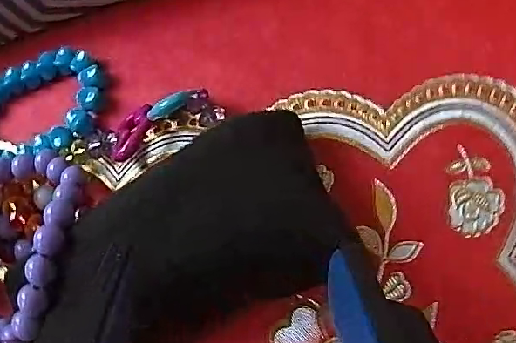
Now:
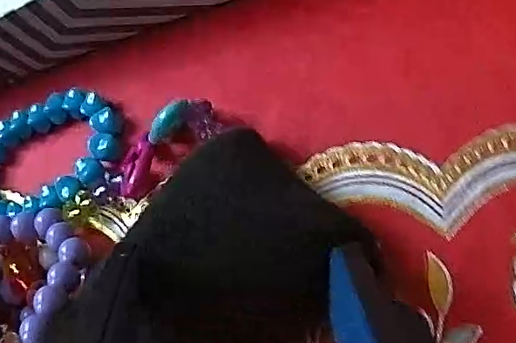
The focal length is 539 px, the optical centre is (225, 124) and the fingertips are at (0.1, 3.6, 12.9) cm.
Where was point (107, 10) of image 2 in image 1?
out of view
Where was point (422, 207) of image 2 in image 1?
[369, 142]
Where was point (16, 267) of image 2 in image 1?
[14, 204]
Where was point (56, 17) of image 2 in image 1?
out of view
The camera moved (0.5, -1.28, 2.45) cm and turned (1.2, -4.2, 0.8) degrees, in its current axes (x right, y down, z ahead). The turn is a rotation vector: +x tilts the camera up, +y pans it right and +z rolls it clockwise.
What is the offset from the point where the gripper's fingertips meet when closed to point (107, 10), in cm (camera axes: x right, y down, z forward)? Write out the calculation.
Same point in image 1: out of view, so can't triangulate
Depth ≈ 17.8 cm
Right of the camera ≈ -4.0 cm
Down from the camera ≈ -3.9 cm
From the fingertips = (right, down, depth) - fingertips = (-4.0, -3.9, 17.8) - (0.1, 3.6, 12.9) = (-4.1, -7.5, 4.9) cm
If I closed now, would that point be between the fingertips? no
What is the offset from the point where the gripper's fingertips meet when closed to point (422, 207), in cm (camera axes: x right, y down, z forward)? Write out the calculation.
Same point in image 1: (369, 142)
Lens distortion: too large to triangulate
Depth ≈ 12.8 cm
Right of the camera ≈ 4.9 cm
Down from the camera ≈ 2.1 cm
From the fingertips = (right, down, depth) - fingertips = (4.9, 2.1, 12.8) - (0.1, 3.6, 12.9) = (4.8, -1.5, -0.1) cm
If I closed now, would that point be between the fingertips? maybe
